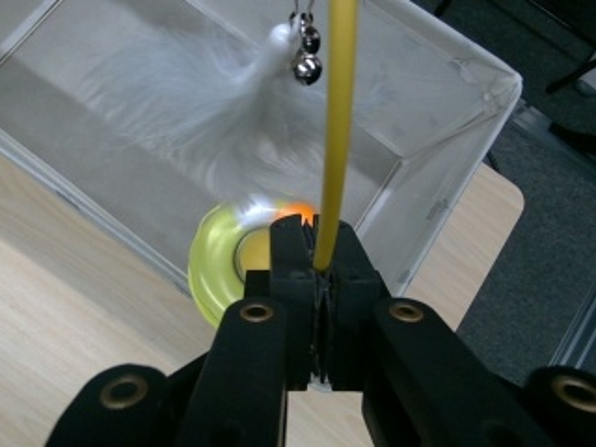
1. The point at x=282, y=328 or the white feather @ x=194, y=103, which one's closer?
The point at x=282, y=328 is closer to the camera.
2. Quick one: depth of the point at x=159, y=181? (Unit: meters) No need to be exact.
0.45 m, roughly.
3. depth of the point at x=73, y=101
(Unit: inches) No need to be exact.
Estimated at 18 in.
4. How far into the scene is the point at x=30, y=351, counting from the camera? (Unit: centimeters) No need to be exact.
41 cm or so.
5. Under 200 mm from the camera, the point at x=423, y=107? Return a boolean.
False
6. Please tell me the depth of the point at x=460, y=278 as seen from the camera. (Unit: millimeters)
It's about 492 mm away.
